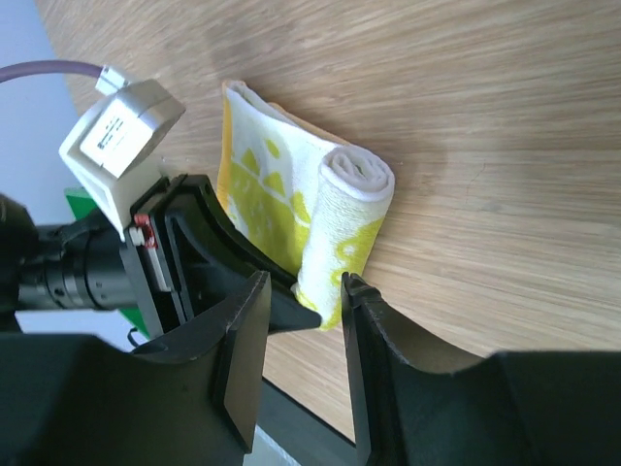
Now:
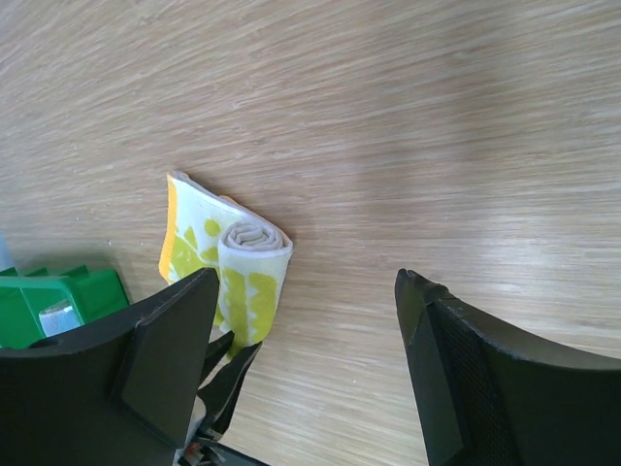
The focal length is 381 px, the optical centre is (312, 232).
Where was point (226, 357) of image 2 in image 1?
hidden
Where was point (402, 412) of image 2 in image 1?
hidden
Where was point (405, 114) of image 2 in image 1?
out of view
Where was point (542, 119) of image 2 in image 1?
out of view
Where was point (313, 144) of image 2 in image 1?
[349, 22]
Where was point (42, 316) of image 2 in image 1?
hidden
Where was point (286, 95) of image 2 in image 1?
out of view
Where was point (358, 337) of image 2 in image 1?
[391, 279]
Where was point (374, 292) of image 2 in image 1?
[412, 224]
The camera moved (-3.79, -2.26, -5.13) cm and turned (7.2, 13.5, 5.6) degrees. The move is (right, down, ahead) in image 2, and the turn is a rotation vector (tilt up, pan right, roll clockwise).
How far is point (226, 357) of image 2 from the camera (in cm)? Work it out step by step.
In image 1: hidden, so can't triangulate
Depth: about 32.8 cm
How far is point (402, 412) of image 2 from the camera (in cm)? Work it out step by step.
In image 1: hidden, so can't triangulate
Depth: about 29.1 cm
